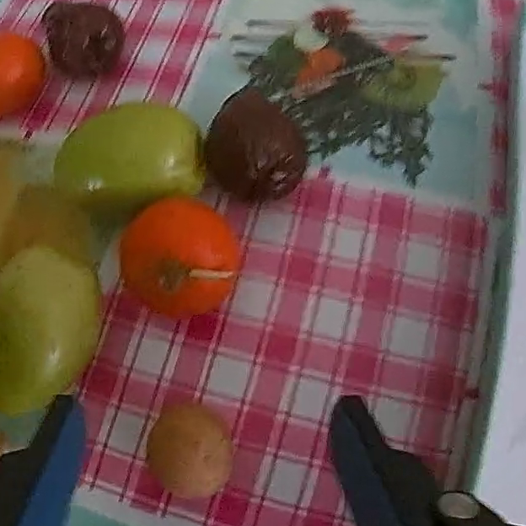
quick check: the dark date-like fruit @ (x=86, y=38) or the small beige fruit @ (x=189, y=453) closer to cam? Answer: I'd say the small beige fruit.
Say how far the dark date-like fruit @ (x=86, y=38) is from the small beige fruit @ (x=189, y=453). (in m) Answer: About 0.158 meters, straight-line.
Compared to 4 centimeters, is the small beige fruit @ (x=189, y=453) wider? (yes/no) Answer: no
